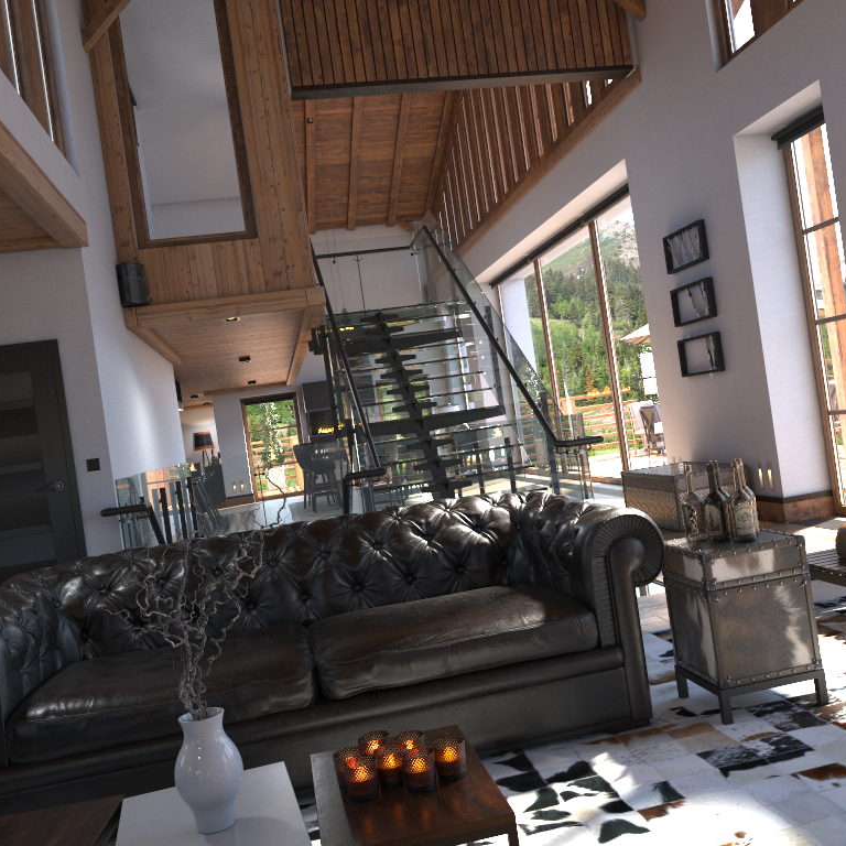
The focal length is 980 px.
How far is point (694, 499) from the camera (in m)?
3.608
